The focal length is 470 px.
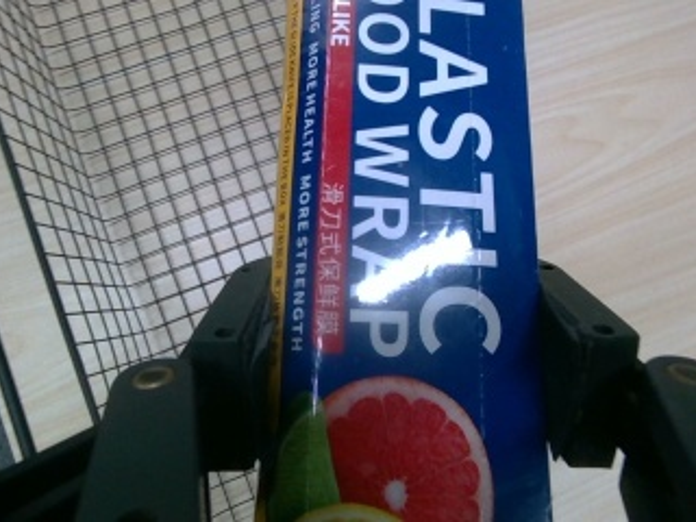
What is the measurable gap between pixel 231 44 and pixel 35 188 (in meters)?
0.136

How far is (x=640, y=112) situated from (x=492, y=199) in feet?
0.855

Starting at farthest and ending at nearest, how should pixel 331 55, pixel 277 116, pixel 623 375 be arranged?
pixel 277 116
pixel 331 55
pixel 623 375

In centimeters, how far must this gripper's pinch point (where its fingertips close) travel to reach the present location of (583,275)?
20.5

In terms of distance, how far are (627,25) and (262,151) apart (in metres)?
0.238

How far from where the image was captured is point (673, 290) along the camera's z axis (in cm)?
27.6

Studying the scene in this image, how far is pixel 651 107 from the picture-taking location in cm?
28.5

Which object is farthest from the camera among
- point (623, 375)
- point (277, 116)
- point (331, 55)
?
point (277, 116)

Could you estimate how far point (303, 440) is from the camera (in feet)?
0.245

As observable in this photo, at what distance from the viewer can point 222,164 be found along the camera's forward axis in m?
0.267

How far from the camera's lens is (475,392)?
0.258 feet

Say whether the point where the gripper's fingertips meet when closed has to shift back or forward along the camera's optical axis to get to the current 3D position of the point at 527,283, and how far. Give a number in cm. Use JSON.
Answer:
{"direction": "back", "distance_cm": 2.9}

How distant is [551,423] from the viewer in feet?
0.258

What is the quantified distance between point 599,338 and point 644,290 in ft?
0.812

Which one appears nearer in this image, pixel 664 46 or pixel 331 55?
pixel 331 55

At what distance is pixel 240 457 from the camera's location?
0.247ft

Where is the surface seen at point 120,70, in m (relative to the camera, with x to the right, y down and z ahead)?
(-0.129, -0.108, 0.268)

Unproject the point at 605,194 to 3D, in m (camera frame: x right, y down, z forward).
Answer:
(0.153, -0.039, 0.279)

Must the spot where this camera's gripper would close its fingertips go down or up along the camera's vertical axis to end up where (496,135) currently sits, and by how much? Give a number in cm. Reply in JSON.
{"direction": "up", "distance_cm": 3.2}

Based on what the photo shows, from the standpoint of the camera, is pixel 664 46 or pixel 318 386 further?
pixel 664 46

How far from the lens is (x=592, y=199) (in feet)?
0.913

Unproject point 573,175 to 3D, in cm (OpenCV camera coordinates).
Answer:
(13.3, -5.1, 27.9)

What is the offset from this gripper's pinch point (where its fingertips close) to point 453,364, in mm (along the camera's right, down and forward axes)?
(8, 10, -34)

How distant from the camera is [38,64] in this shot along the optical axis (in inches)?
10.24

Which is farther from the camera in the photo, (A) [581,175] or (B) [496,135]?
(A) [581,175]

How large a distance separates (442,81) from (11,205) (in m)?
0.263

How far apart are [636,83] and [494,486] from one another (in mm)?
298
